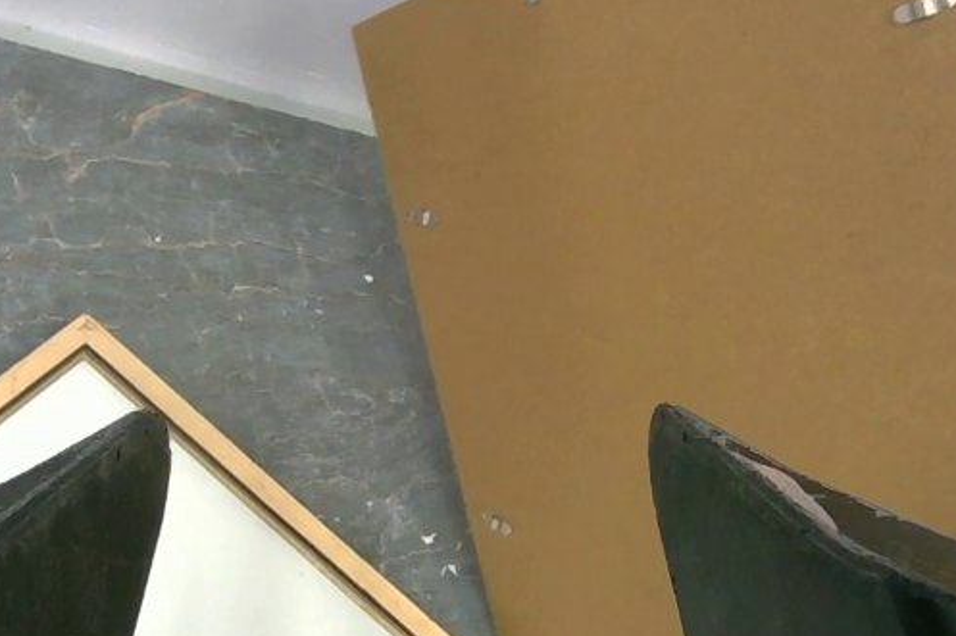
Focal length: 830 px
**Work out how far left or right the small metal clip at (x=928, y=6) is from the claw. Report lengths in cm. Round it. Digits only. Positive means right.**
20

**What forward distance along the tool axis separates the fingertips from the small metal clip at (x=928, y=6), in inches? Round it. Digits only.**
9

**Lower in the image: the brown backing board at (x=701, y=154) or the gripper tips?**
The gripper tips

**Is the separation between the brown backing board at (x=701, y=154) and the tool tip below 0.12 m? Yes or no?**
No

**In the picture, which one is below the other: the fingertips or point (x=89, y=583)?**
Point (x=89, y=583)

